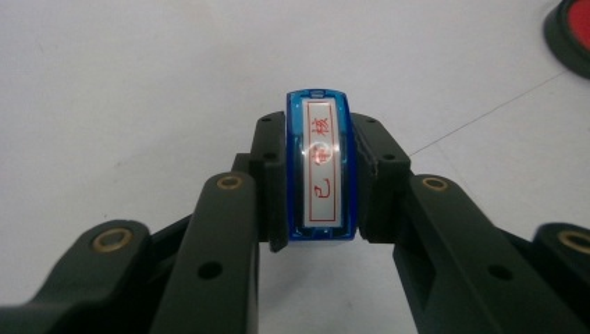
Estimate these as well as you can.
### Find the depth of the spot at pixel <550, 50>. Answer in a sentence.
The distance between the lens and the spot at pixel <550, 50> is 8.2in.

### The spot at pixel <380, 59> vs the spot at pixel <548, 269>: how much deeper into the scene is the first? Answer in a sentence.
Measured from the camera, the spot at pixel <380, 59> sits behind the spot at pixel <548, 269> by 5.3in.

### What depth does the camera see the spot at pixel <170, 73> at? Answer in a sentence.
Relative to the camera, the spot at pixel <170, 73> sits at a depth of 7.0in.

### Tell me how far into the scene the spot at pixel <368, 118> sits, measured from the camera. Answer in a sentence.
The camera sees the spot at pixel <368, 118> at a depth of 4.5in.

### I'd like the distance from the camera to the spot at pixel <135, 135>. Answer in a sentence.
The spot at pixel <135, 135> appears at a camera distance of 6.4in.

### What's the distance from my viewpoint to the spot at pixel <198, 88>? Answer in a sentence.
The distance between the lens and the spot at pixel <198, 88> is 6.9in.

